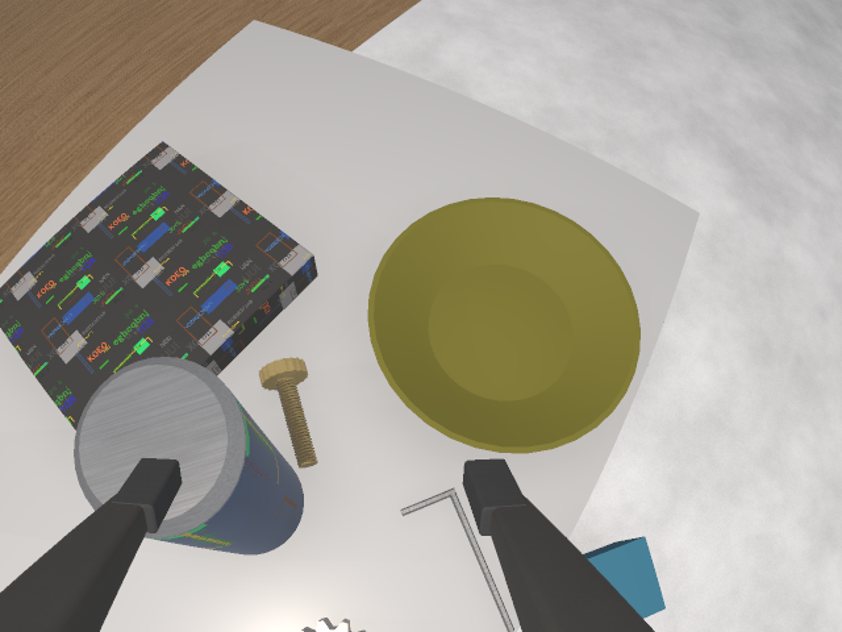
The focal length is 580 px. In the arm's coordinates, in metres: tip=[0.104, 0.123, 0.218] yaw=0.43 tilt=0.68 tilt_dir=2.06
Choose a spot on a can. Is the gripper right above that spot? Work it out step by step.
Can: at (207, 447)
Where the gripper would land if lowered straight down: (349, 522)
Offset right in the image ≈ -0.031 m
Offset up in the image ≈ 0.009 m
Image right, in the arm's axes = (cos(yaw), sin(yaw)) = (cos(0.43), sin(0.43)) = (0.909, 0.417)
Image up, in the arm's axes = (-sin(yaw), cos(yaw)) = (-0.417, 0.909)
Move = offset right · image right + offset up · image up = -0.031 · (0.909, 0.417) + 0.009 · (-0.417, 0.909) = (-0.032, -0.005) m
New position = tip + move = (0.104, 0.123) + (-0.032, -0.005) = (0.072, 0.118) m
Length of the move = √((-0.032)² + (-0.005)²) = 0.032 m
Lined up (within 0.02 m)? 0.032 ≥ 0.02, so no
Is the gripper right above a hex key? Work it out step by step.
Hex key: at (472, 543)
Where the gripper would land if lowered straight down: (349, 522)
Offset right in the image ≈ 0.058 m
Offset up in the image ≈ -0.012 m
Image right, in the arm's axes = (cos(yaw), sin(yaw)) = (cos(0.43), sin(0.43)) = (0.909, 0.417)
Image up, in the arm's axes = (-sin(yaw), cos(yaw)) = (-0.417, 0.909)
Move = offset right · image right + offset up · image up = 0.058 · (0.909, 0.417) + (-0.012) · (-0.417, 0.909) = (0.058, 0.013) m
New position = tip + move = (0.104, 0.123) + (0.058, 0.013) = (0.162, 0.136) m
Length of the move = √(0.058² + 0.013²) = 0.059 m
Lined up (within 0.02 m)? 0.059 ≥ 0.02, so no
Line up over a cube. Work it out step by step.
Cube: at (630, 573)
Where the gripper would land if lowered straight down: (349, 522)
Offset right in the image ≈ 0.124 m
Offset up in the image ≈ -0.034 m
Image right, in the arm's axes = (cos(yaw), sin(yaw)) = (cos(0.43), sin(0.43)) = (0.909, 0.417)
Image up, in the arm's axes = (-sin(yaw), cos(yaw)) = (-0.417, 0.909)
Move = offset right · image right + offset up · image up = 0.124 · (0.909, 0.417) + (-0.034) · (-0.417, 0.909) = (0.127, 0.021) m
New position = tip + move = (0.104, 0.123) + (0.127, 0.021) = (0.231, 0.144) m
Length of the move = √(0.127² + 0.021²) = 0.129 m
Lined up to begin with (within 0.02 m)? 0.129 ≥ 0.02, so no
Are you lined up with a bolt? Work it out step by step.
Bolt: at (286, 385)
Where the gripper would land if lowered straight down: (349, 522)
Offset right in the image ≈ -0.029 m
Offset up in the image ≈ 0.065 m
Image right, in the arm's axes = (cos(yaw), sin(yaw)) = (cos(0.43), sin(0.43)) = (0.909, 0.417)
Image up, in the arm's axes = (-sin(yaw), cos(yaw)) = (-0.417, 0.909)
Move = offset right · image right + offset up · image up = -0.029 · (0.909, 0.417) + 0.065 · (-0.417, 0.909) = (-0.053, 0.047) m
New position = tip + move = (0.104, 0.123) + (-0.053, 0.047) = (0.051, 0.170) m
Length of the move = √((-0.053)² + 0.047²) = 0.071 m
Lined up (within 0.02 m)? 0.071 ≥ 0.02, so no
